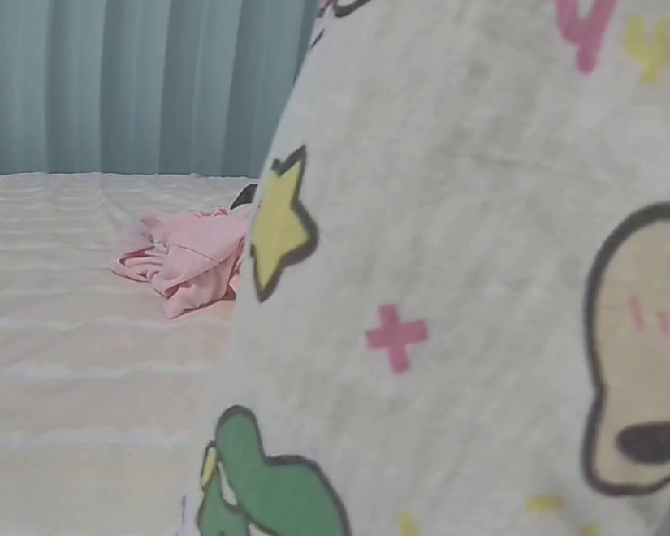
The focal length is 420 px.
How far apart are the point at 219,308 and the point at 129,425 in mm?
181

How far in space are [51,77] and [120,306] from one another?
120.5 cm

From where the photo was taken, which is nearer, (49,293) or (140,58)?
(49,293)

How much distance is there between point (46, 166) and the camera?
4.107 feet

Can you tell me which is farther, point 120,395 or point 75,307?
point 75,307

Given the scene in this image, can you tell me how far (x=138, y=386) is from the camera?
0.288 m

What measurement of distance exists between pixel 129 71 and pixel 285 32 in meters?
0.505

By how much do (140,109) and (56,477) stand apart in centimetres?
135.0

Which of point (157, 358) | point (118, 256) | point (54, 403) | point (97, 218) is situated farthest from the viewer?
point (97, 218)

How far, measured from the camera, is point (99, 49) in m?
1.192

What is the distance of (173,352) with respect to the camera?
335 millimetres

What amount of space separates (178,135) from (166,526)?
1.388 metres

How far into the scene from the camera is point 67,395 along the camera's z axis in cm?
26.8

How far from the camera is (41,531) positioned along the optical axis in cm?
16.6

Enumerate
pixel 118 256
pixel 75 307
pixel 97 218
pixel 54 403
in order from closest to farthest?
pixel 54 403
pixel 75 307
pixel 118 256
pixel 97 218

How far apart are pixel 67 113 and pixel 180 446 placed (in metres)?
1.380

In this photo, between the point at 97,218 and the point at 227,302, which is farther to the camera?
the point at 97,218

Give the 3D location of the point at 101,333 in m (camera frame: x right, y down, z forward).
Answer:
(-0.206, 0.050, 0.350)

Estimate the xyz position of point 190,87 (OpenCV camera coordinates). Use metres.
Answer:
(-0.470, -0.590, 1.335)

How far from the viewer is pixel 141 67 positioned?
126.0cm

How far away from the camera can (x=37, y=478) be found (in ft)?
0.643

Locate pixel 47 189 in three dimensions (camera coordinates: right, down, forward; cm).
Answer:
(-63.6, -19.4, 86.6)

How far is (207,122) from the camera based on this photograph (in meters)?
1.385
